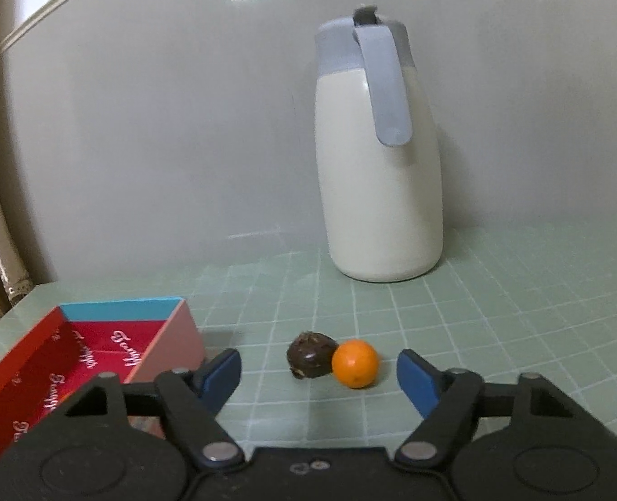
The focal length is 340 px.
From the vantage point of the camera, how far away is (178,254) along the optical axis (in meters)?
0.510

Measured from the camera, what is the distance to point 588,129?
367 millimetres

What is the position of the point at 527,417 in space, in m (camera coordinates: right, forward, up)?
(0.054, 0.062, -0.040)

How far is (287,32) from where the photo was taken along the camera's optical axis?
37.9 cm

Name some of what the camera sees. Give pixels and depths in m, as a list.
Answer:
- red box [94, 353]: 0.278 m
- green gridded table [510, 330]: 0.227 m
- small orange fruit [354, 361]: 0.199 m
- dark brown fruit [310, 353]: 0.221 m

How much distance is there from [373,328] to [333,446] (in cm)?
11.7

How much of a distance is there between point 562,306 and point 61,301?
0.649m

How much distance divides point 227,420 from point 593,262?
407 millimetres

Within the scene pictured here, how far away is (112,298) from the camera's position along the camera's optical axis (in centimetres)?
40.9

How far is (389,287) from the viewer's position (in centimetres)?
32.3

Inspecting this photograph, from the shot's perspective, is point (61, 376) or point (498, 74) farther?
point (498, 74)

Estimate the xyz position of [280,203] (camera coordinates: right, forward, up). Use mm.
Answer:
(-39, 466, 66)

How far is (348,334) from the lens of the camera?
0.266 meters

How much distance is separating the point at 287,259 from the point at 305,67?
25.5cm

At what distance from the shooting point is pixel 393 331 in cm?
25.8

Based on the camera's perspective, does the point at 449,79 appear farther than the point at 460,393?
Yes

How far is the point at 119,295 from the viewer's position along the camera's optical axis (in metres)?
0.413

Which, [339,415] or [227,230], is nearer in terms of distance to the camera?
[339,415]
